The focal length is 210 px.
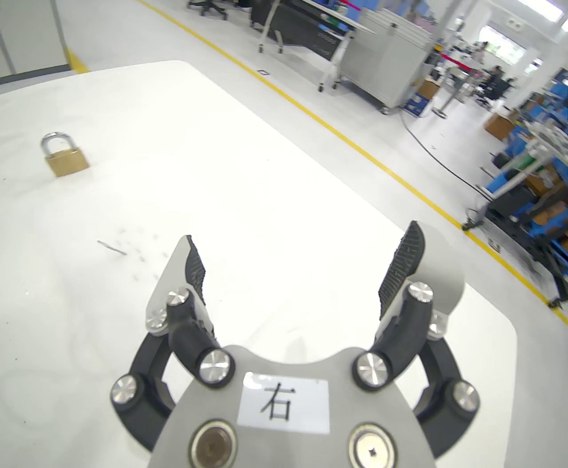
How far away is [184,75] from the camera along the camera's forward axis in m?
0.510

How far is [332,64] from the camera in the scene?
8.062ft

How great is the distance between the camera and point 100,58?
173.6 cm

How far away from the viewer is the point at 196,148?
385 mm

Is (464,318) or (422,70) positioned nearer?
(464,318)

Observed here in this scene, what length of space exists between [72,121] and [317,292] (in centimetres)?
50.8

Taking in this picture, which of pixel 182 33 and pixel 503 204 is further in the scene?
pixel 182 33

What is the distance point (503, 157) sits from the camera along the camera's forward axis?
2983 mm

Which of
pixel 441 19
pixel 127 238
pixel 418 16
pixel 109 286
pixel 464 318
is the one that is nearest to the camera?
pixel 109 286

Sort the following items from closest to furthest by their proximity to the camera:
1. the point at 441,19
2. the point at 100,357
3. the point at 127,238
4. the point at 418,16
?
the point at 100,357 → the point at 127,238 → the point at 441,19 → the point at 418,16

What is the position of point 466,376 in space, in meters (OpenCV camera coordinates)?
(0.265, 0.230, 0.280)

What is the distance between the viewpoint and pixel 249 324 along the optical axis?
0.244m

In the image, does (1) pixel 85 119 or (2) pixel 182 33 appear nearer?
(1) pixel 85 119

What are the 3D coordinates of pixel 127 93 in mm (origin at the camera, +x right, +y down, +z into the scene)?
(-333, -266, 416)

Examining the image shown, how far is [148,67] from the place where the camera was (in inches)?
19.22

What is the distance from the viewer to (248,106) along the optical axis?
1.905 meters

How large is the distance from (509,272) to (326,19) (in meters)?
3.206

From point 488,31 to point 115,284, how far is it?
24.870 ft

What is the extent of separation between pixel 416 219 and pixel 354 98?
196.8 cm

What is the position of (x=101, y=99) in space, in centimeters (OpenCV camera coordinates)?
(-36.7, -24.2, 38.8)

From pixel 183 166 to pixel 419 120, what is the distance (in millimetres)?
3669

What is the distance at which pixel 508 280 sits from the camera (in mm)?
1534

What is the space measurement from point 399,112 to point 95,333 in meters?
3.679
